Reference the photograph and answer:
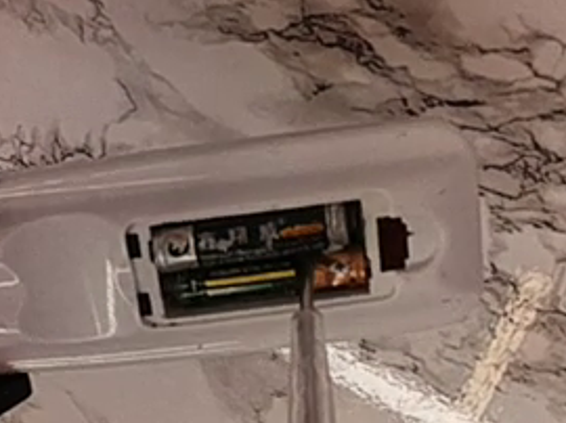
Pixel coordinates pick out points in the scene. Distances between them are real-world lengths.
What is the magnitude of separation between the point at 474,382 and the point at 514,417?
20 mm

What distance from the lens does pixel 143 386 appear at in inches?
12.41

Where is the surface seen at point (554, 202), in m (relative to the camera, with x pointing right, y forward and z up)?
(0.090, 0.229, 0.003)

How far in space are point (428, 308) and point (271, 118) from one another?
129 millimetres

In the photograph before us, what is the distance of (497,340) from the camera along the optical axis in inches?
9.62

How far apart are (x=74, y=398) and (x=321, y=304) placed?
222mm

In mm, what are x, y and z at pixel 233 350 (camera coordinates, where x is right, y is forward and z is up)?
(-11, 161, -31)

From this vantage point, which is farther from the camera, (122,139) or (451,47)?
(122,139)

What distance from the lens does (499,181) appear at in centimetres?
23.6

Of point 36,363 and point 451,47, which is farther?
point 451,47

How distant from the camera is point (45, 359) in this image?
0.522ft

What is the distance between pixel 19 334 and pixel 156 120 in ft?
0.488

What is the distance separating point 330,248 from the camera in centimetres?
15.3

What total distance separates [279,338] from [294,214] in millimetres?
29

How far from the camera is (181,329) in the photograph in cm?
15.7

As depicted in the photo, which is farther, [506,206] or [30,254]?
[506,206]

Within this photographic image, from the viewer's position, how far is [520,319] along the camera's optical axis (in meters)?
0.240

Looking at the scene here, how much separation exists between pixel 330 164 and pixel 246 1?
13.5cm

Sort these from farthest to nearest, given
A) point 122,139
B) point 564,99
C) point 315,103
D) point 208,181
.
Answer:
point 122,139 → point 315,103 → point 564,99 → point 208,181

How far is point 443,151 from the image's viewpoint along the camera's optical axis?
5.98 inches

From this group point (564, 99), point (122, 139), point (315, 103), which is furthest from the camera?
point (122, 139)

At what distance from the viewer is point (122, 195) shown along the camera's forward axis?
152 mm

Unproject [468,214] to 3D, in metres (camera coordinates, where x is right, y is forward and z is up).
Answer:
(0.040, 0.154, -0.001)
